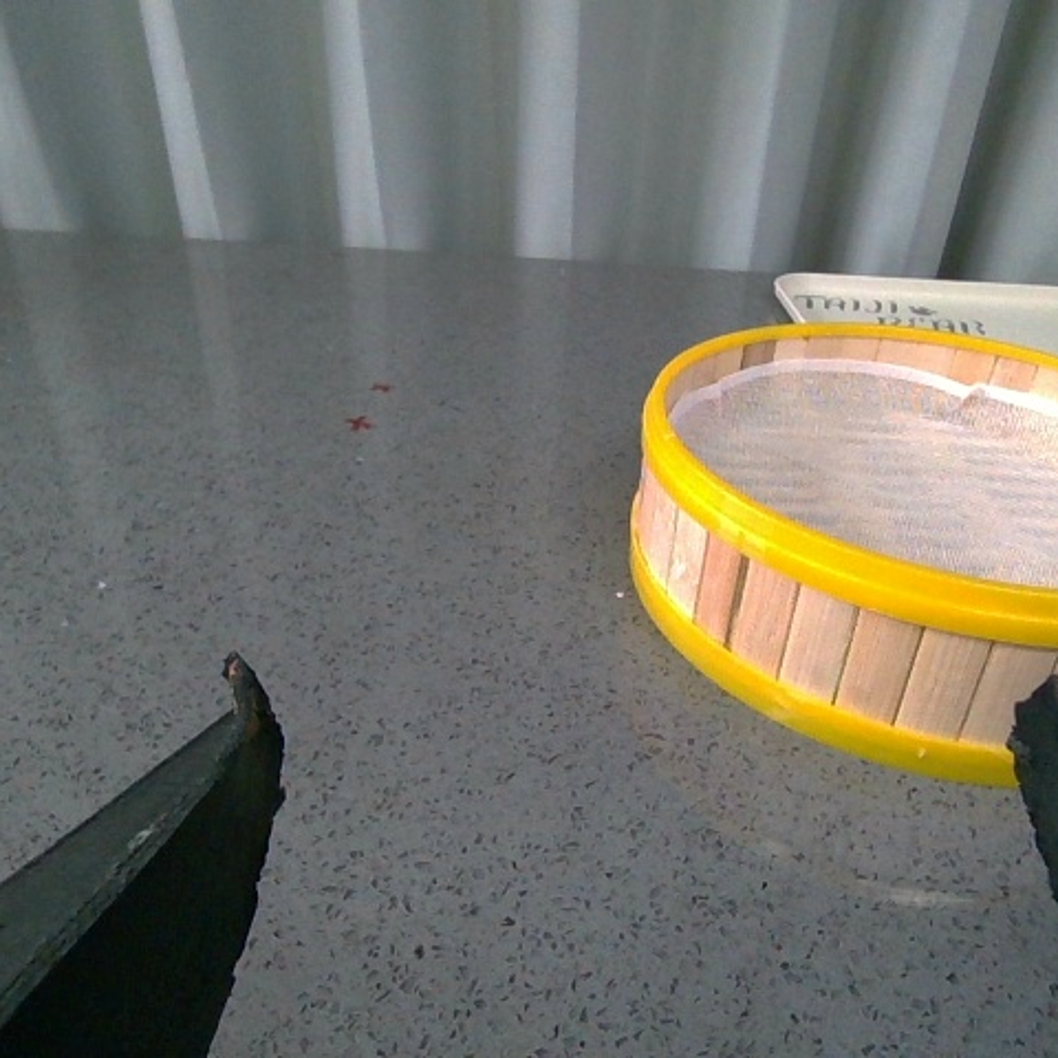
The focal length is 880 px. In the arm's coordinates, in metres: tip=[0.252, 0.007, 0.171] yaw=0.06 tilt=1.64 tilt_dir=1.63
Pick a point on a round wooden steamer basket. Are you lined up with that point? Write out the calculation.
Round wooden steamer basket: pixel (915, 640)
Going straight down, the gripper lands: below the image
Gap right in the image: about 0.090 m
Gap up in the image: about 0.120 m
Image right, in the arm's axes = (cos(yaw), sin(yaw)) = (cos(0.06), sin(0.06)) = (0.998, 0.060)
Image up, in the arm's axes = (-sin(yaw), cos(yaw)) = (-0.060, 0.998)
Move = gap right * image right + gap up * image up = 0.090 * (0.998, 0.060) + 0.120 * (-0.060, 0.998) = (0.083, 0.125) m
New position = tip + move = (0.252, 0.007) + (0.083, 0.125) = (0.335, 0.132) m
Length of the move = sqrt(0.083^2 + 0.125^2) = 0.150 m
Lined up (within 0.02 m)? 0.150 >= 0.02, so no
